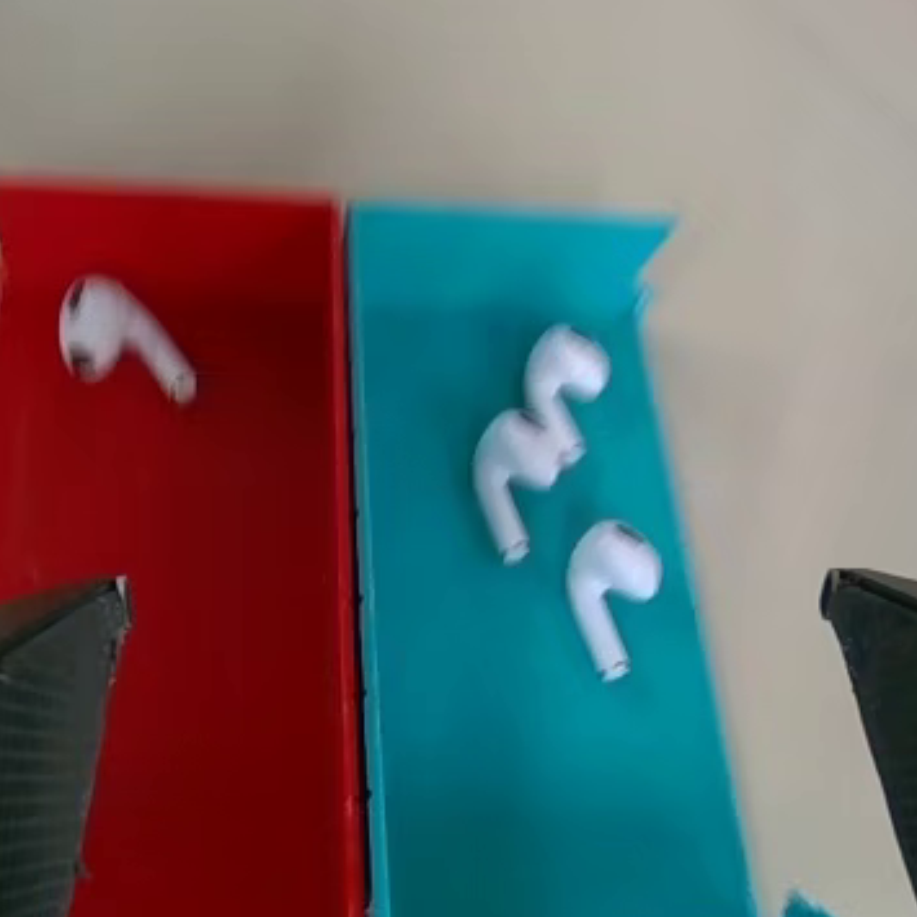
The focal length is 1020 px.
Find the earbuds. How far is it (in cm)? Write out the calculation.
Location: (122, 331)
Endpoints: (93, 381), (157, 318)
Apparent span = √((157 − 93)² + (381 − 318)²) = 90 px
Real span ≈ 2.0 cm
Distance = focal length × real span / apparent span = 1020 × 2.0 / 90 = 22.7 cm
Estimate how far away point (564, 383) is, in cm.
23.7
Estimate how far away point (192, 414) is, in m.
0.231
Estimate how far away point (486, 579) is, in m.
0.220
